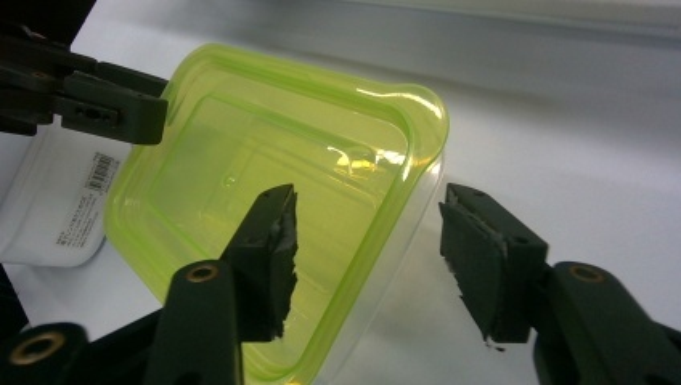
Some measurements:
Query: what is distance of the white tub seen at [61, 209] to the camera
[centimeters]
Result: roughly 22.7 cm
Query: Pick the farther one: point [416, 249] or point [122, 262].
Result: point [122, 262]
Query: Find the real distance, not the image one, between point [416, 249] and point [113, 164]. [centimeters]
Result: roughly 22.6 cm
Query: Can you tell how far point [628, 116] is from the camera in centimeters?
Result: roughly 12.5 cm
